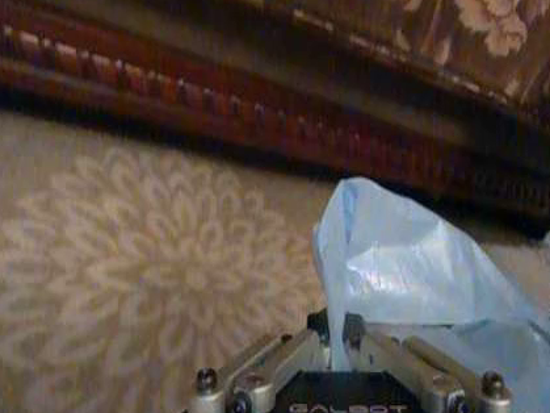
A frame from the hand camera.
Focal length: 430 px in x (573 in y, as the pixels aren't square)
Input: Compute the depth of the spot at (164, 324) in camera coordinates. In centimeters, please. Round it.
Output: 52 cm
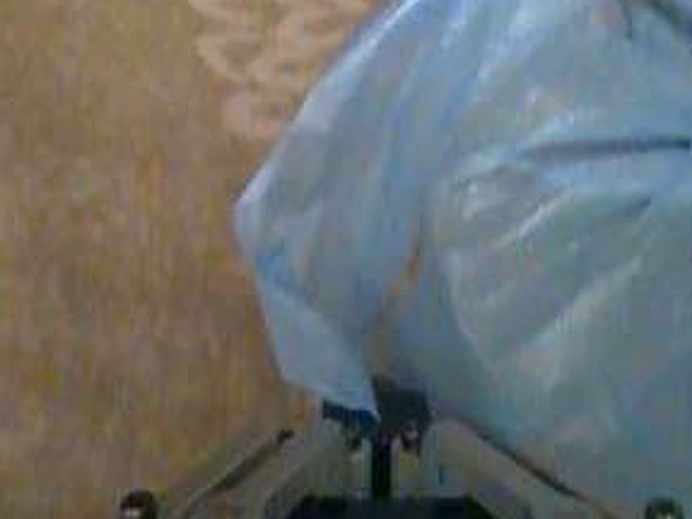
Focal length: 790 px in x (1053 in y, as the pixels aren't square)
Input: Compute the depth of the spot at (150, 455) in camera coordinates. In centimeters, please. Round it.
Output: 41 cm
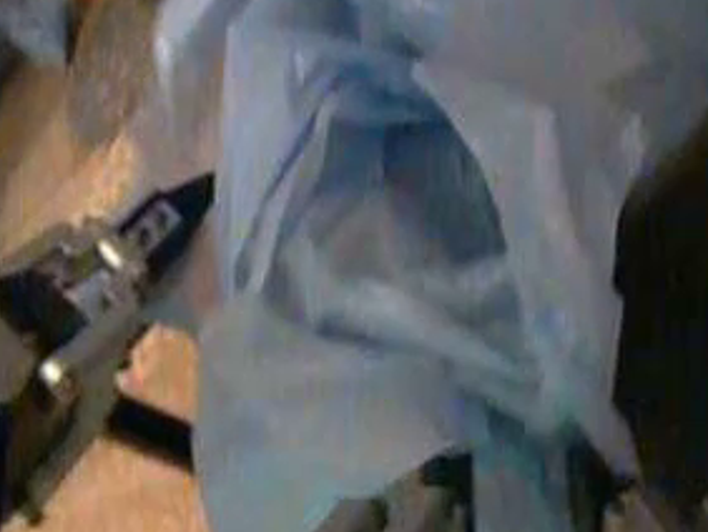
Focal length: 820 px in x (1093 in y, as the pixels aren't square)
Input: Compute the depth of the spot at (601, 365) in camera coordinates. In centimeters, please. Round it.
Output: 19 cm
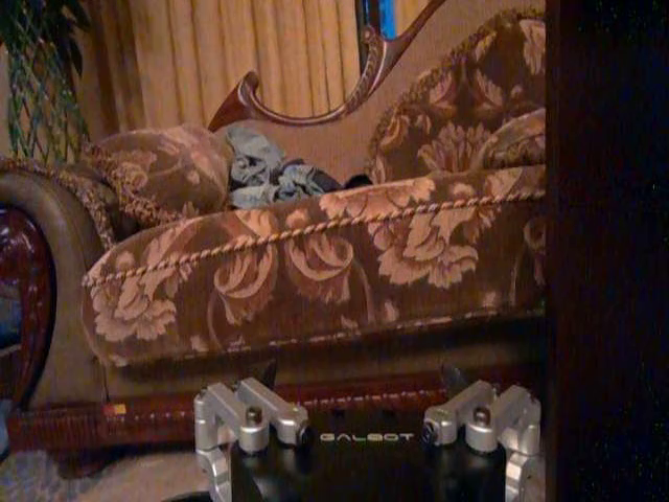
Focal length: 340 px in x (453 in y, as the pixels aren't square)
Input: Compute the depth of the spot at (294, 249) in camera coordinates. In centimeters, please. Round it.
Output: 67 cm
